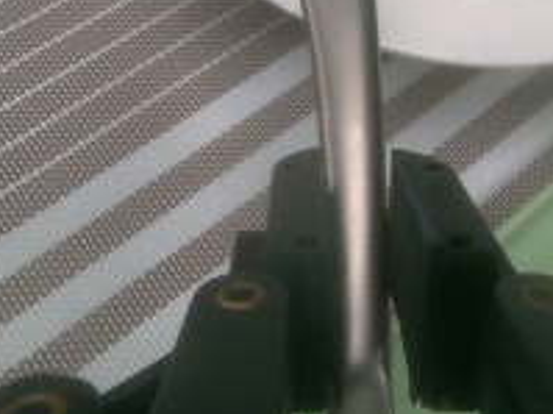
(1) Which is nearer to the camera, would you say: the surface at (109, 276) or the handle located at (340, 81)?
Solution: handle located at (340, 81)
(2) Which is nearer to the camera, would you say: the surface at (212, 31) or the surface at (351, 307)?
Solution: surface at (351, 307)
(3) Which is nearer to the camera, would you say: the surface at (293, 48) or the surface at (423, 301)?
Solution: surface at (423, 301)
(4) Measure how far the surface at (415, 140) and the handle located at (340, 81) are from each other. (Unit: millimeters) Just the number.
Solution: 98
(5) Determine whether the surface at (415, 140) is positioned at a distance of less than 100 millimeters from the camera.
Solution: no
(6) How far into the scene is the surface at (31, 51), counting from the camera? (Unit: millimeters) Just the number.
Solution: 195
